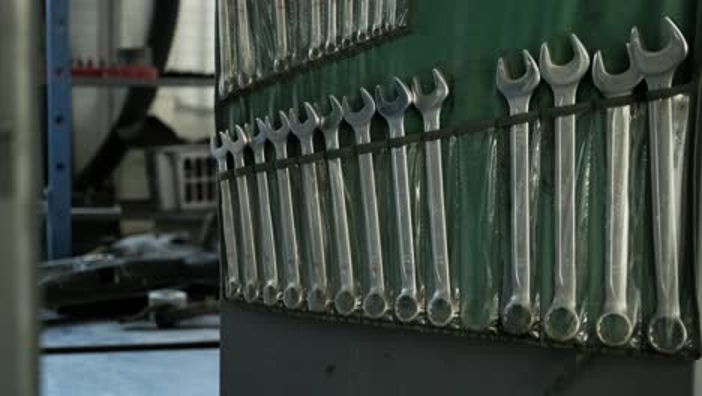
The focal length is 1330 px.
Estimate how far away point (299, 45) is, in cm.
146.0
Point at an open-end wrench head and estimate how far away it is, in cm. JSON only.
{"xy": [659, 56], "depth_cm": 111.9}
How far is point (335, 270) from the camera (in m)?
1.40
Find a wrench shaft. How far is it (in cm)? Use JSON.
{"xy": [617, 209], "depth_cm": 115.6}
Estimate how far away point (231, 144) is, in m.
1.54
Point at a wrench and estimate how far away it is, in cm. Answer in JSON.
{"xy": [665, 186], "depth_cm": 112.8}
